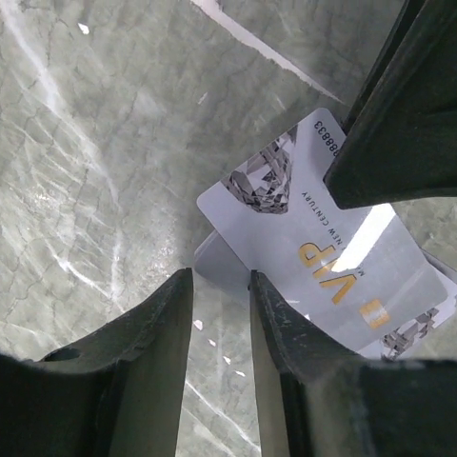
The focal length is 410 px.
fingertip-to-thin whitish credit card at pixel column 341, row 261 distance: 2 inches
